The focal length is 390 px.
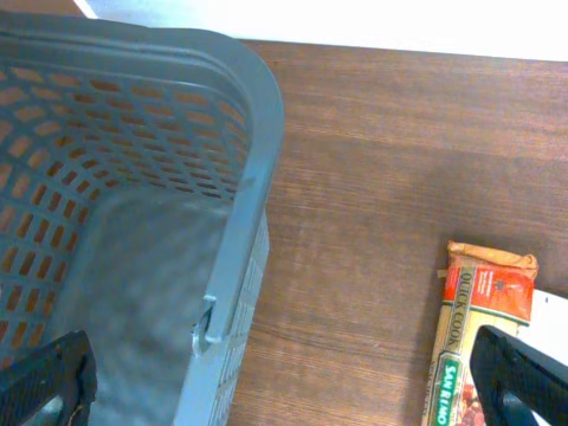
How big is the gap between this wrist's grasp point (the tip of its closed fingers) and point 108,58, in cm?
24.0

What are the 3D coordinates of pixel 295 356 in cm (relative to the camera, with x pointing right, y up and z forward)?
(1.3, -16.5, 44.0)

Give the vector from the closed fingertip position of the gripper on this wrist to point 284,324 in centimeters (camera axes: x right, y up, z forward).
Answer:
(0.1, -9.8, 35.8)

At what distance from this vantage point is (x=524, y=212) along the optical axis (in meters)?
0.460

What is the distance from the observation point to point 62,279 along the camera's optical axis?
453mm

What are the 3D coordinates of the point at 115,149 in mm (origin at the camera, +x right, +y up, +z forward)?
(-178, 67, 406)

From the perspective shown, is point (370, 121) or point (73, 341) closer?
point (73, 341)

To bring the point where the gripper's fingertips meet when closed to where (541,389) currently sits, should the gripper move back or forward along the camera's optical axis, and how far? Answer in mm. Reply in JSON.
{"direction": "back", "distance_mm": 25}

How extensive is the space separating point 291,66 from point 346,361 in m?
0.407

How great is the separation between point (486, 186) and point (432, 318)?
179mm

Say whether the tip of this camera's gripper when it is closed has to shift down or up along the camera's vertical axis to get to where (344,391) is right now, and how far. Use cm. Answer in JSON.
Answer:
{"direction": "down", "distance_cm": 16.4}

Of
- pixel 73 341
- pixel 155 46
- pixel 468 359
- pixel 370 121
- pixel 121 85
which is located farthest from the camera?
pixel 370 121

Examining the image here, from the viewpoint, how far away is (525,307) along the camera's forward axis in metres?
0.387

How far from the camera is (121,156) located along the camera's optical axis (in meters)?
0.418

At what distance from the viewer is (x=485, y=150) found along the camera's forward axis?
0.489 metres

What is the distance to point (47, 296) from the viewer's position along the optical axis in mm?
433

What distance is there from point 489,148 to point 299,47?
0.987 ft

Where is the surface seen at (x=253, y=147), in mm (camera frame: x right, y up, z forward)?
(-16, 35, 206)

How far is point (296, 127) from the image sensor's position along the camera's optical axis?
53.1 centimetres

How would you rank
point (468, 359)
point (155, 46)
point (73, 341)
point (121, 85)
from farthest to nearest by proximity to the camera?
point (468, 359) → point (121, 85) → point (155, 46) → point (73, 341)

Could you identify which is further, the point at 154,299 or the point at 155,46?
the point at 154,299

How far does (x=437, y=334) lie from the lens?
41.9 cm

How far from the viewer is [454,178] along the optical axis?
1.584 feet

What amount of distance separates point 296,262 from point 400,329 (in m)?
0.143

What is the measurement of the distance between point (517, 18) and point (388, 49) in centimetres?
16.1

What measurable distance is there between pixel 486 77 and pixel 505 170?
0.139m

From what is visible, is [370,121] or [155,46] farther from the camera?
[370,121]
